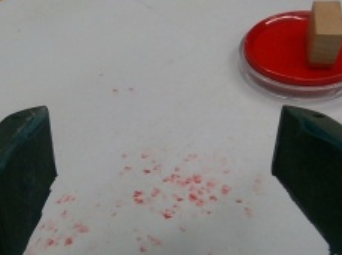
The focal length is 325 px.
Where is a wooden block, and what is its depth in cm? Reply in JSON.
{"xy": [326, 32], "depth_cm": 17.7}
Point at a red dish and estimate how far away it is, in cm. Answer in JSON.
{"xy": [279, 48], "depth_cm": 21.3}
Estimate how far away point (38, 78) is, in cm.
26.0
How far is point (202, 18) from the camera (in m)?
0.274
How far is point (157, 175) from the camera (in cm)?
18.4
